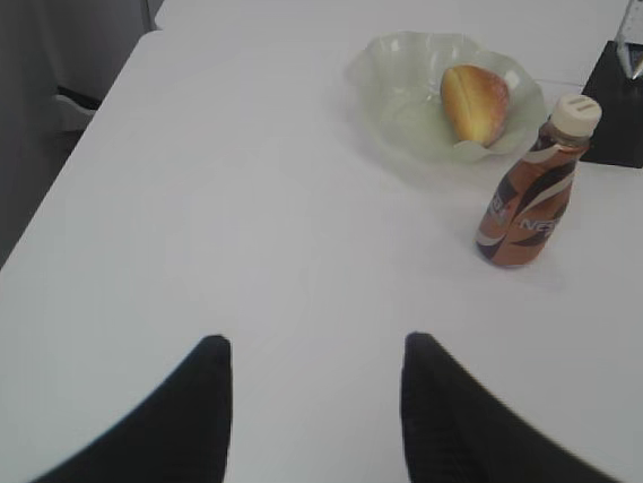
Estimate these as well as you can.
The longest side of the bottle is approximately 16.6cm.
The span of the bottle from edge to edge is 5.2cm.
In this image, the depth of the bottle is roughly 44.4cm.
